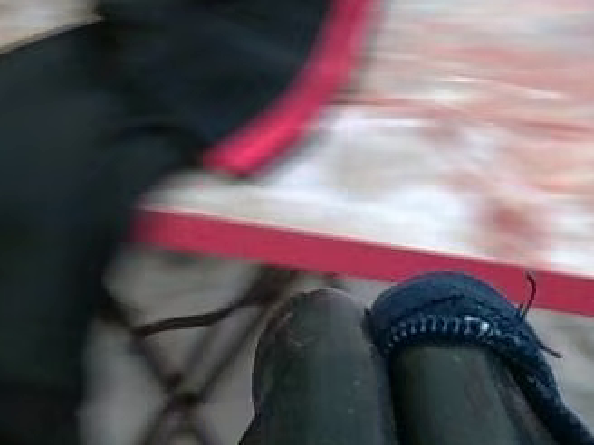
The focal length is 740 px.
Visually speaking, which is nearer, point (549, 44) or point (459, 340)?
point (459, 340)

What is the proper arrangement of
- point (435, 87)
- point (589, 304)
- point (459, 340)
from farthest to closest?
point (435, 87) > point (589, 304) > point (459, 340)

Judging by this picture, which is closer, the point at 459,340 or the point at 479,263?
the point at 459,340

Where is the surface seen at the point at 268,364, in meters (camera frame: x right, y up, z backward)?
(-0.003, -0.015, -0.079)

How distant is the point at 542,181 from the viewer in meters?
0.352

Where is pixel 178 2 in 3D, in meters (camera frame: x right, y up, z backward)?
(-0.066, 0.123, -0.425)

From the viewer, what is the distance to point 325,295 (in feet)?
0.284

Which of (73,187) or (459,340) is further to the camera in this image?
(73,187)

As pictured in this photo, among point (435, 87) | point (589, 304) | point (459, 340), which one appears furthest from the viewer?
point (435, 87)

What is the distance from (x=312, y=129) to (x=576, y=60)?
0.233 meters

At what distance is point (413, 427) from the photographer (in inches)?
2.63

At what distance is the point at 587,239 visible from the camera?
304 mm

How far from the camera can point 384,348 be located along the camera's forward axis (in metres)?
0.078

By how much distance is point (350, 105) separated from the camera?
441mm

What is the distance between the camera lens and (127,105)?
35.1 centimetres

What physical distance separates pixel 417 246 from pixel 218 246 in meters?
0.087

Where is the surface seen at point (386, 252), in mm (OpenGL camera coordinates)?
(37, -12, -300)

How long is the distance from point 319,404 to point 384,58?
0.480m

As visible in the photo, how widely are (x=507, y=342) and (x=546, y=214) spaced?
264 mm

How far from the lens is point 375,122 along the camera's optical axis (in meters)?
0.421

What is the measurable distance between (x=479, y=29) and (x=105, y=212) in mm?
386

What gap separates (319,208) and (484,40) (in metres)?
0.305

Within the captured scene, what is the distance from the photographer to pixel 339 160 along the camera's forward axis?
1.227 ft
